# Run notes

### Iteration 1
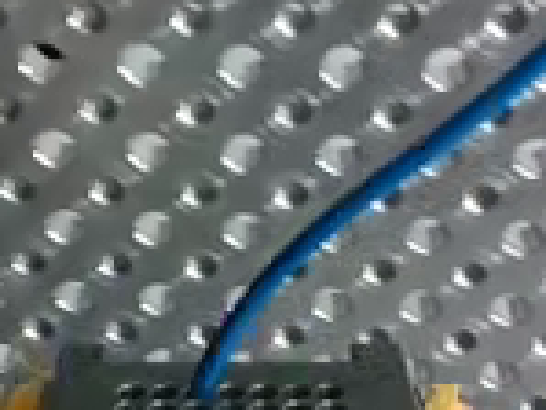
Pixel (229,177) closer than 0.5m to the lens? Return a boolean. True
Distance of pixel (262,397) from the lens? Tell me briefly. The camera sees pixel (262,397) at a depth of 0.122m.
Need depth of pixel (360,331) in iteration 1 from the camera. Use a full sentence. Relative to the camera, pixel (360,331) in iteration 1 sits at a depth of 0.258m.
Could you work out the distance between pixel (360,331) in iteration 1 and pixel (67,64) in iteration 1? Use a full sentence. Taking depth into account, pixel (360,331) in iteration 1 and pixel (67,64) in iteration 1 are 0.092m apart.

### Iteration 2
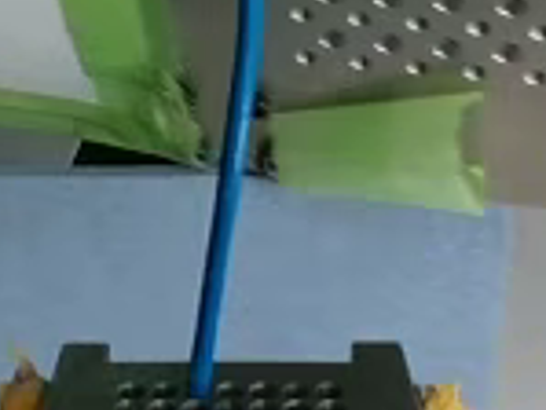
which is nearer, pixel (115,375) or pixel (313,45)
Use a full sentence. Between pixel (115,375) and pixel (313,45), the lens is nearest to pixel (115,375).
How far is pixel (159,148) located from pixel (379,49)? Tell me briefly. A string stretched from pixel (159,148) to pixel (379,49) would measure 0.115m.
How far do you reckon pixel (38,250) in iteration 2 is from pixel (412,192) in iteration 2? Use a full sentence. The distance from pixel (38,250) in iteration 2 to pixel (412,192) in iteration 2 is 0.177m.
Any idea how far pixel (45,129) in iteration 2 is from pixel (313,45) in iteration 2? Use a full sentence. A straight line from pixel (45,129) in iteration 2 to pixel (313,45) in iteration 2 would be 0.145m long.
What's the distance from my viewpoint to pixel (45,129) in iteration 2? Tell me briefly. From the lens, pixel (45,129) in iteration 2 is about 0.485m away.
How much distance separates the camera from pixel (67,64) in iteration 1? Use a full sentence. Along the camera's viewing axis, pixel (67,64) in iteration 1 is 0.221m out.
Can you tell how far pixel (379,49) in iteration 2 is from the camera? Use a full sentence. The camera sees pixel (379,49) in iteration 2 at a depth of 0.393m.
